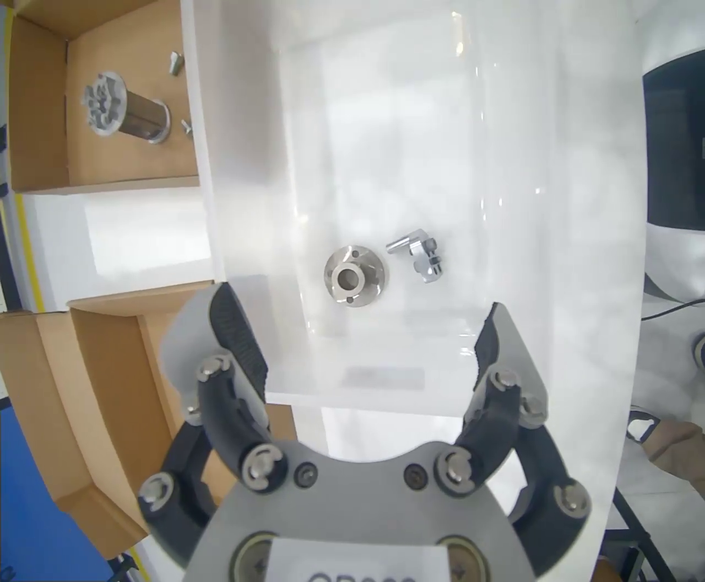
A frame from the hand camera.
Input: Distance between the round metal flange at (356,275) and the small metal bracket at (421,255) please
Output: 5.8 cm
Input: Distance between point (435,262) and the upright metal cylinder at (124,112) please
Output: 31.0 cm
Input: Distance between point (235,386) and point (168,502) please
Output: 3.2 cm
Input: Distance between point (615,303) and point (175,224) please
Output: 42.5 cm
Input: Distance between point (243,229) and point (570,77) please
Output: 26.9 cm
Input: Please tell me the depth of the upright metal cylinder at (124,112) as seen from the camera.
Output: 22.4 cm
